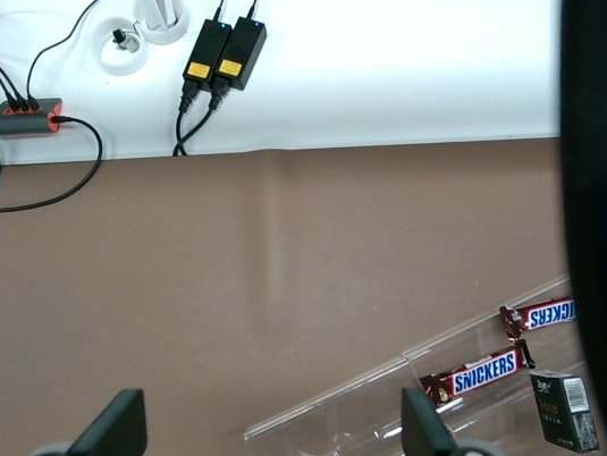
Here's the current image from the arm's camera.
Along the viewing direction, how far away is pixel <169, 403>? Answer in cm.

Pixel <169, 403> sits about 55.7 centimetres away.

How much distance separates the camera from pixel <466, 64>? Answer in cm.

Pixel <466, 64> sits about 66.2 centimetres away.

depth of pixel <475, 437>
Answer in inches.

About 20.8 inches.

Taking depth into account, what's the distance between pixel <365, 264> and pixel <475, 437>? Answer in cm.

It's about 24.4 centimetres.

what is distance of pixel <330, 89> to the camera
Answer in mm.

That's 659 millimetres.

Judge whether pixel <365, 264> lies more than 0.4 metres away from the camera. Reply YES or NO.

YES

